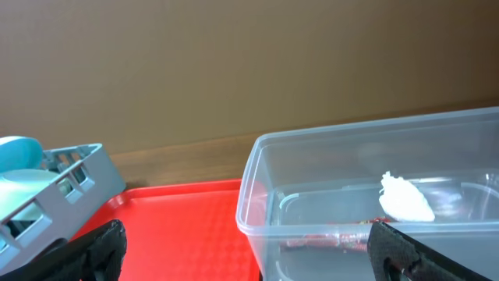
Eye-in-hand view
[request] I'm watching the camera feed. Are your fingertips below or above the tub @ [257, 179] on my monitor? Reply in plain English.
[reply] The fingertips appear below the tub @ [257, 179] in the photo.
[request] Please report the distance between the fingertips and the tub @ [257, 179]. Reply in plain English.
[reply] Approximately 20.9 cm.
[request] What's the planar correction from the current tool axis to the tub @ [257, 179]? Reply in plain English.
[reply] Shift 1.1 cm right and 9.8 cm down.
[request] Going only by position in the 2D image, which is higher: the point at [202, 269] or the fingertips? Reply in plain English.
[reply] The fingertips are higher in the 2D image.
